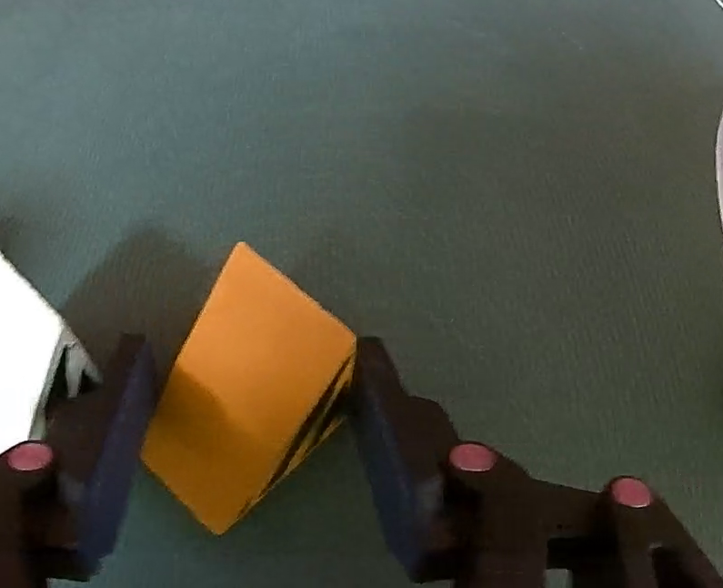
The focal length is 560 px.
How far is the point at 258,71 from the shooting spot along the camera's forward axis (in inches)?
7.71

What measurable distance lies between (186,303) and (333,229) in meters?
0.046

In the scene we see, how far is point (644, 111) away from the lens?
197mm

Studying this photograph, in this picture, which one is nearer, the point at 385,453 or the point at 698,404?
the point at 385,453

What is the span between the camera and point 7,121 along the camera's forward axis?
0.579ft

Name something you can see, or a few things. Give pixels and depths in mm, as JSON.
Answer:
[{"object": "orange block", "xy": [246, 389], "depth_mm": 103}]

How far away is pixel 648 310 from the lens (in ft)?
0.490

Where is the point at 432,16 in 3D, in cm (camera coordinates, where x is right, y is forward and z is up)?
(3.5, 22.2, 11.8)

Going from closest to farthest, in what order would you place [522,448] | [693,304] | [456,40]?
1. [522,448]
2. [693,304]
3. [456,40]

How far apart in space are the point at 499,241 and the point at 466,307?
0.081ft

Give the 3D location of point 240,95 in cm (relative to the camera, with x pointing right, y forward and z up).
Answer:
(-4.2, 18.7, 7.1)

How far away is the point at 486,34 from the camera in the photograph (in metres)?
0.217

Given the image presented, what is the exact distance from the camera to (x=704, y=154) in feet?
0.615

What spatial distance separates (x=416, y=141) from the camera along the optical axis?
179mm

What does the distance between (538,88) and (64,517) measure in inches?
8.01

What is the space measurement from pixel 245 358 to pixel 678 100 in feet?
0.688

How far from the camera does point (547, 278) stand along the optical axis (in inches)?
6.04

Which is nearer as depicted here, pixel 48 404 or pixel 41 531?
pixel 41 531
